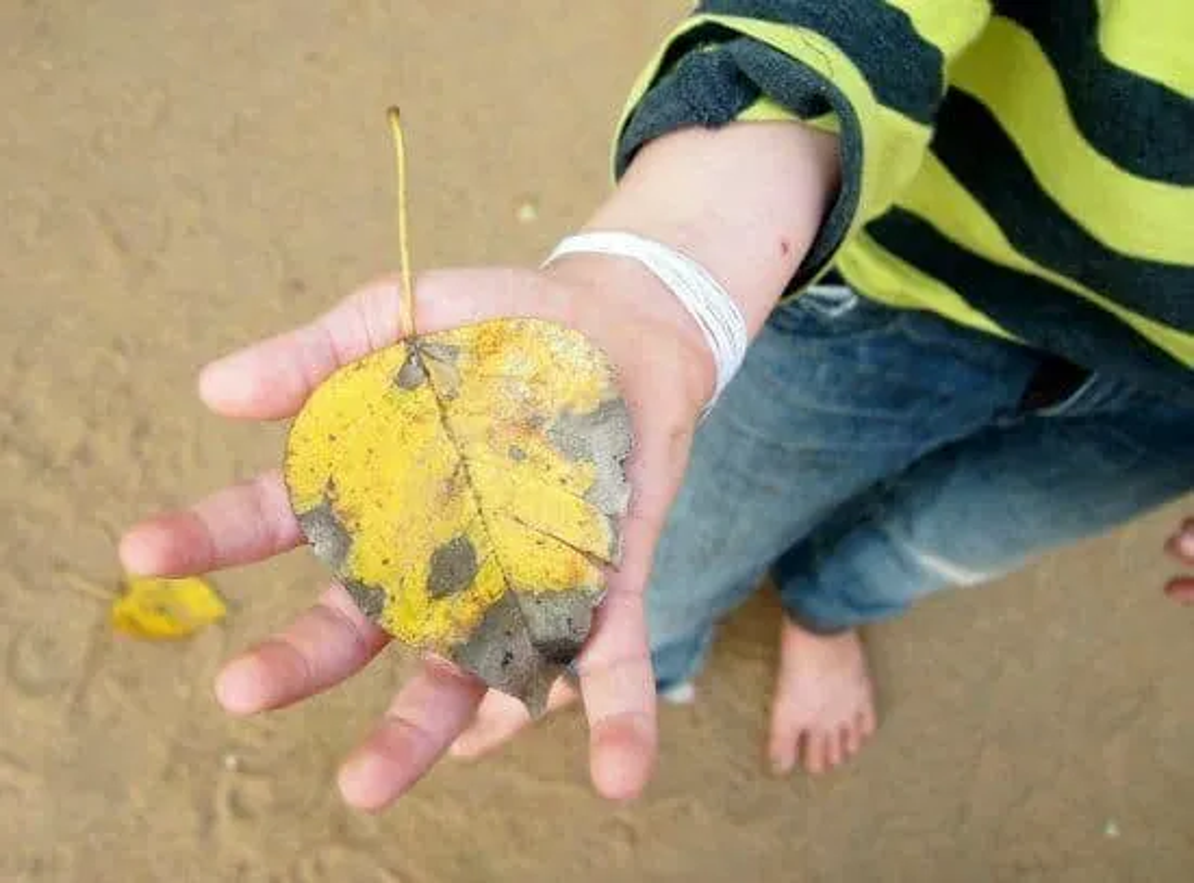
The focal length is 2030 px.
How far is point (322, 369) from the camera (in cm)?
42.8
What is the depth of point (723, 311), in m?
0.448
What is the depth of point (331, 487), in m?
0.431
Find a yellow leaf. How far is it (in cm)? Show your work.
Pixel: (472, 493)
Opposite edges: (402, 211), (537, 710)
Size in pixels = √((537 - 402)² + (710 - 211)²) = 517 px
True size ≈ 11.0 cm
Depth = focal length × true size / size in pixels = 2030 × 11.0 / 517 = 43.2 cm
